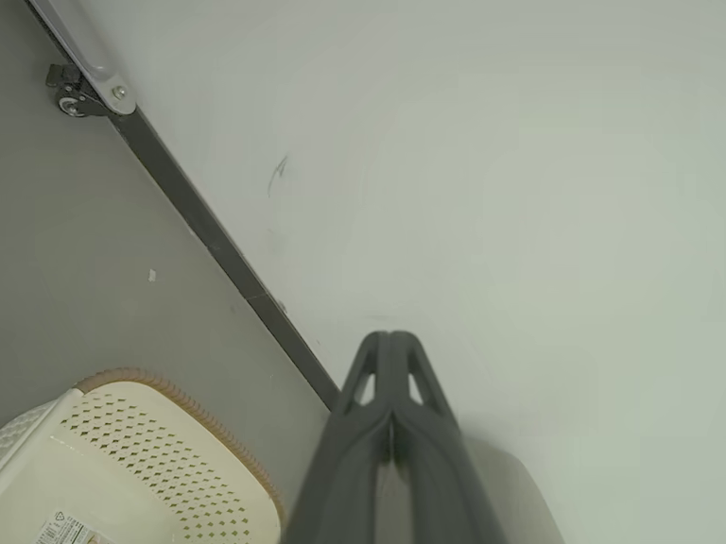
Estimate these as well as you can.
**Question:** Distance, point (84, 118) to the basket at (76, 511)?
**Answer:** 18.2 inches.

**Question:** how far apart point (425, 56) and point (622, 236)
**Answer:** 13.0 inches.

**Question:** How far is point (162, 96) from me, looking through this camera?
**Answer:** 23.9 inches.

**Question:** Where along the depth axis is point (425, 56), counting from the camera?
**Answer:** 19.9 inches.

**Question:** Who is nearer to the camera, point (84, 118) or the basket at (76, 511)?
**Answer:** The basket at (76, 511).

